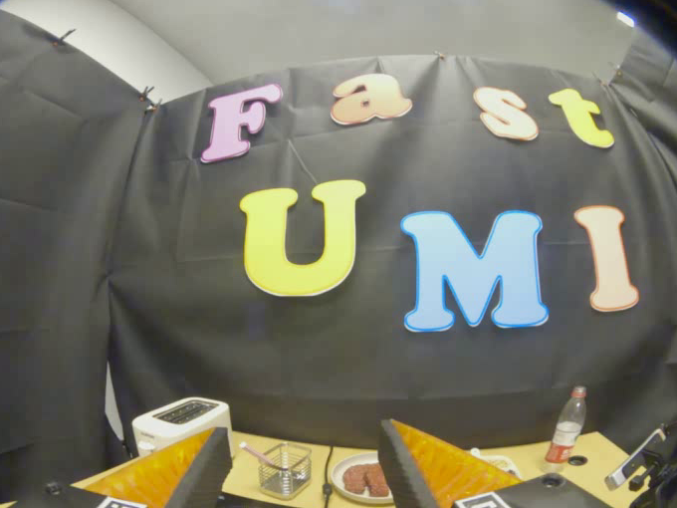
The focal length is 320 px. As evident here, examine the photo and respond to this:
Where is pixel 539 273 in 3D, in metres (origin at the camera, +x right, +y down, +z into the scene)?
(0.543, 0.040, 0.736)

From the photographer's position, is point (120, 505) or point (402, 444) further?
point (402, 444)

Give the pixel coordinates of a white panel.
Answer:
(108, 40)

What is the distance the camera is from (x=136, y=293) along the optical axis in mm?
922

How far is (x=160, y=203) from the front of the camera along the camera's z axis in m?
1.025

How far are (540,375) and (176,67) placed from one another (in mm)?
3102

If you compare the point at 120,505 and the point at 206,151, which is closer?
the point at 120,505

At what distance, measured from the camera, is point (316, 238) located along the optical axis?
2.883ft

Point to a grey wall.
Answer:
(356,17)

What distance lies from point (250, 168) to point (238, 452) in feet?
3.196

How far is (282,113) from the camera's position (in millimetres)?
1044

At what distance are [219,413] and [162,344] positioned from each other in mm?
410

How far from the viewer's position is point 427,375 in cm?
73.0

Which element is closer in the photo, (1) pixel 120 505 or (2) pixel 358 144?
(1) pixel 120 505

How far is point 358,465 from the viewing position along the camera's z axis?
0.592 m

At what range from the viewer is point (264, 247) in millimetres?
889

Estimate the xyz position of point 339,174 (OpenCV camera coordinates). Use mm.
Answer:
(9, -268, 923)

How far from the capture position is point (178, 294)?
902mm

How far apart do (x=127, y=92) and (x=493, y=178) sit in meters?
1.566
